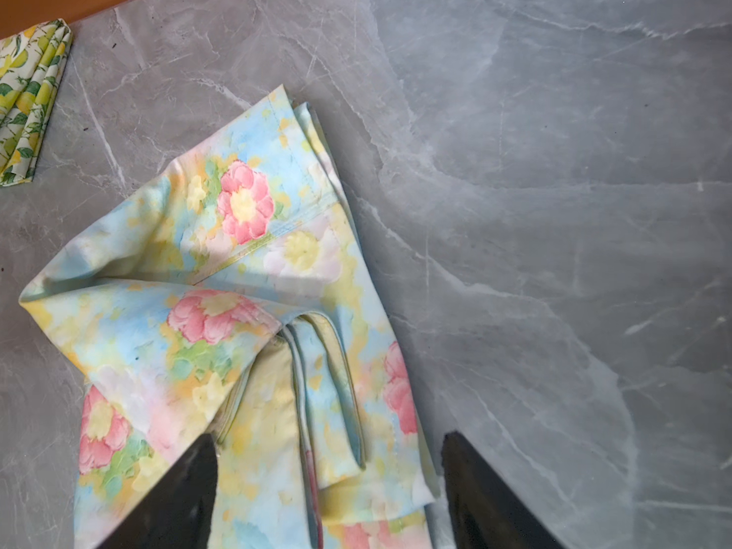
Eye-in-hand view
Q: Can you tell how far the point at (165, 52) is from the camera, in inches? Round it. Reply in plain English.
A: 12 inches.
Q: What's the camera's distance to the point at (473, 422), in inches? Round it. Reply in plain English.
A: Maybe 7 inches.
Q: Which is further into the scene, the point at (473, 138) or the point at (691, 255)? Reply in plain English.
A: The point at (473, 138) is more distant.
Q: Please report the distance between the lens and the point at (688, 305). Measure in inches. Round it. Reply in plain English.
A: I'd say 6 inches.
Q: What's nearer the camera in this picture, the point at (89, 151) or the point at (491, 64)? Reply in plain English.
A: Closer: the point at (491, 64)
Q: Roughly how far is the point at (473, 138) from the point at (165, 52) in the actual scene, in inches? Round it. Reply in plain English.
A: About 12 inches apart.
